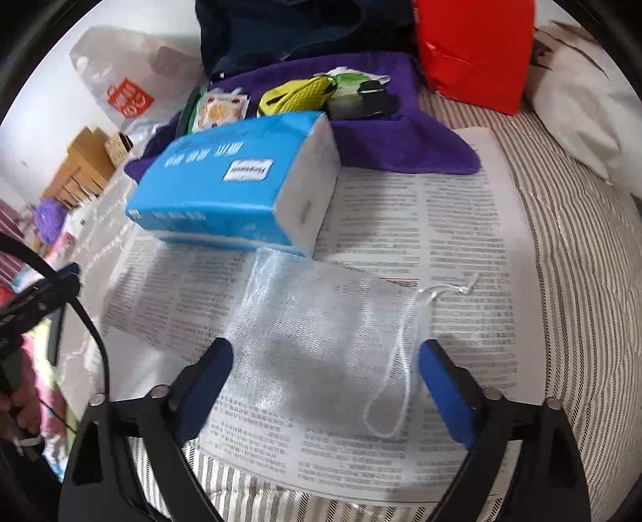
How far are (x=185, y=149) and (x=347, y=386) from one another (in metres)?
0.191

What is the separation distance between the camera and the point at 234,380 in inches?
5.01

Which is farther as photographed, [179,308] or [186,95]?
[186,95]

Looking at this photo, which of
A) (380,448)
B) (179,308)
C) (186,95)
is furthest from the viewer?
(186,95)

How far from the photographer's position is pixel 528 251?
12.0 cm

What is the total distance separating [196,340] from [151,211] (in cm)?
9.4

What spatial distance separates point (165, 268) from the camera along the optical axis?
0.598 feet

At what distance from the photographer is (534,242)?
121 millimetres

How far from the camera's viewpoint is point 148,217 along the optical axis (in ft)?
0.478

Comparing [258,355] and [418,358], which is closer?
[418,358]

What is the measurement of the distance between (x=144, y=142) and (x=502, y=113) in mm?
639

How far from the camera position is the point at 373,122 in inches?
5.67

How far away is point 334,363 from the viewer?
121 millimetres

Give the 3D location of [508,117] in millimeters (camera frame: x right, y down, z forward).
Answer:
(207, -176, 179)

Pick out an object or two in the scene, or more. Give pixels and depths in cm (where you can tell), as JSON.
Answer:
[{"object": "mesh bag", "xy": [321, 333]}, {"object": "blue tissue pack", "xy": [237, 181], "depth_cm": 11.5}, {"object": "printed sheet", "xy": [441, 225], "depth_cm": 14.2}]

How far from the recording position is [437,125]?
140 mm

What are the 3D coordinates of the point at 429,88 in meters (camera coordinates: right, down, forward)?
(0.123, -0.218, 0.212)

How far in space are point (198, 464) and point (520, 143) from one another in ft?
1.229
